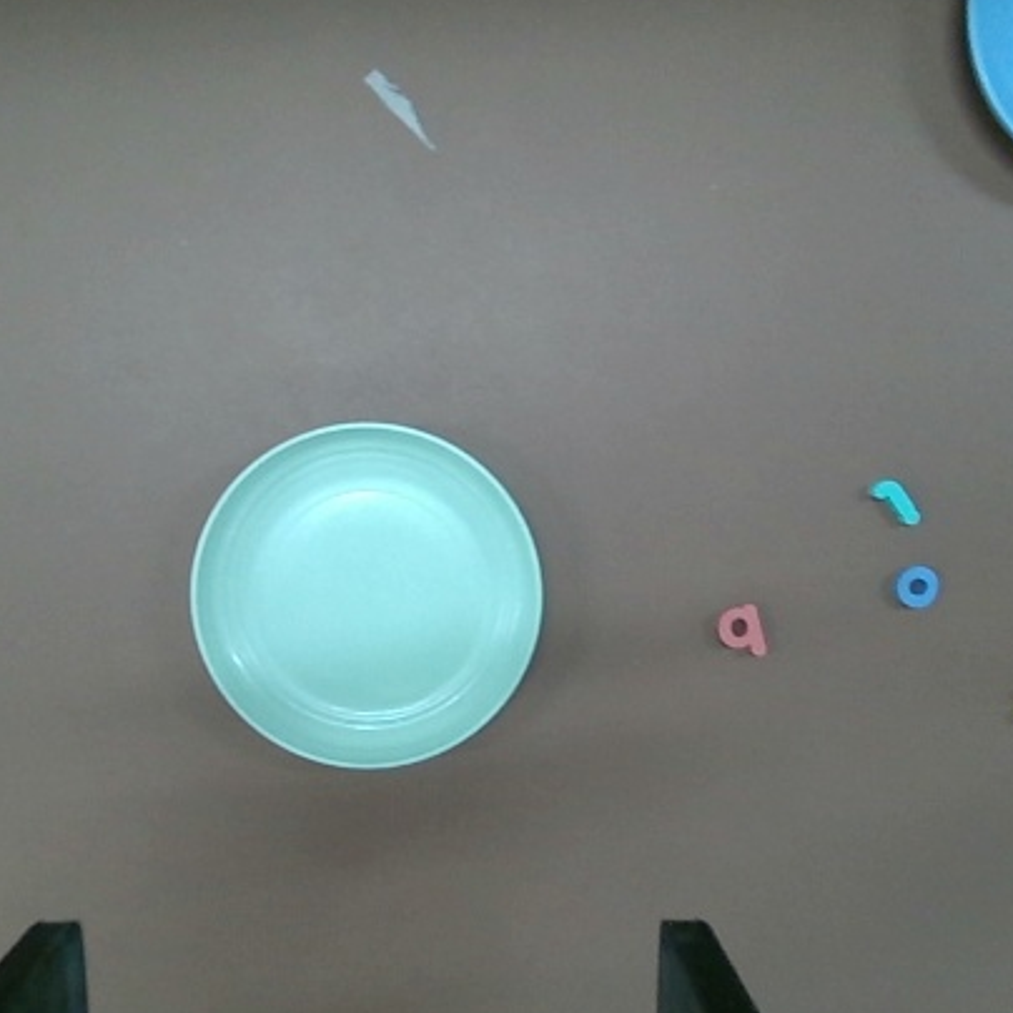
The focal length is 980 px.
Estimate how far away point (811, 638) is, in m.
0.583
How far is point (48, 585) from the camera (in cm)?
56.9
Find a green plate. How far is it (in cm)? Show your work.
Position in the image: (364, 587)
Edges: (243, 473), (488, 717)
Span in pixels = √((488 - 243)² + (717 - 473)²) = 346 px
True span ≈ 19.6 cm
Depth = focal length × true span / span in pixels = 980 × 19.6 / 346 = 55.5 cm
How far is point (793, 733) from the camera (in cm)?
59.0
